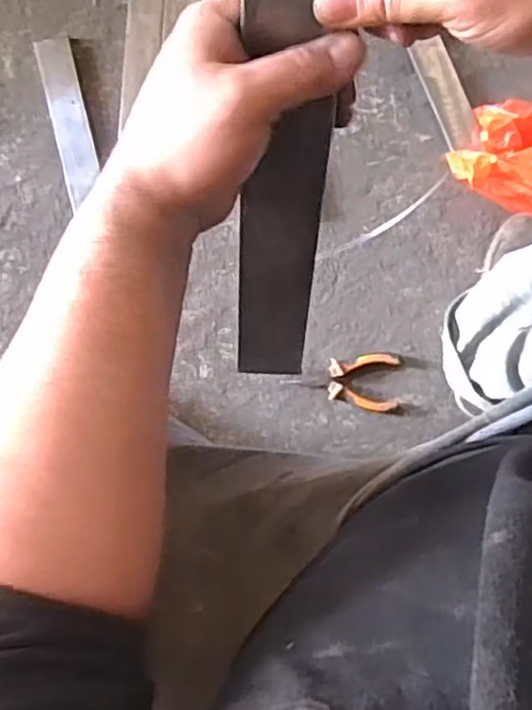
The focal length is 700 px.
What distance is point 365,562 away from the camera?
37.0cm

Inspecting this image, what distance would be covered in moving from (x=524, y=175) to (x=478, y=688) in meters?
0.752

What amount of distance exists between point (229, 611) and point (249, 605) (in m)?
0.015

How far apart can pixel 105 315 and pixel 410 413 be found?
2.150 feet

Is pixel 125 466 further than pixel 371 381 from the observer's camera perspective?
No

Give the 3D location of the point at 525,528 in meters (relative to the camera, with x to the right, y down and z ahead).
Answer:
(0.110, 0.073, 0.303)

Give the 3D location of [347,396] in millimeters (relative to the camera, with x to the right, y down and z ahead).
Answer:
(104, 52, 907)

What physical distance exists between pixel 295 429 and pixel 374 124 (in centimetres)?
42.9

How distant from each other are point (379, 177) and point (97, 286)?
27.35 inches

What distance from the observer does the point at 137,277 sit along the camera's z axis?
32.6 cm

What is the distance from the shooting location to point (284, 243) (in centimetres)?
42.9

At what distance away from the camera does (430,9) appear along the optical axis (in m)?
0.280

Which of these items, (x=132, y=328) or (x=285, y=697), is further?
(x=132, y=328)

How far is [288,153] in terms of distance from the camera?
14.98 inches

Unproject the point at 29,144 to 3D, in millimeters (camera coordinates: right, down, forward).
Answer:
(-312, -278, 912)

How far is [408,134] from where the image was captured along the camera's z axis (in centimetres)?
93.8

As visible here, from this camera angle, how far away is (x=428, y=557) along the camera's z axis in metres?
0.356

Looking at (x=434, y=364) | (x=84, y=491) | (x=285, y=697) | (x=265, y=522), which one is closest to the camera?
(x=285, y=697)

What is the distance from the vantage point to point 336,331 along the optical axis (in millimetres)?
934

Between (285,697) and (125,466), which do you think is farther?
(125,466)

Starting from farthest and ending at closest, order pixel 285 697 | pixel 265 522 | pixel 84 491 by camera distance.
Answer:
pixel 265 522, pixel 84 491, pixel 285 697

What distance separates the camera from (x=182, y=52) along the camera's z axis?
12.35 inches

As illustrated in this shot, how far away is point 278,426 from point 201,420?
0.100 meters
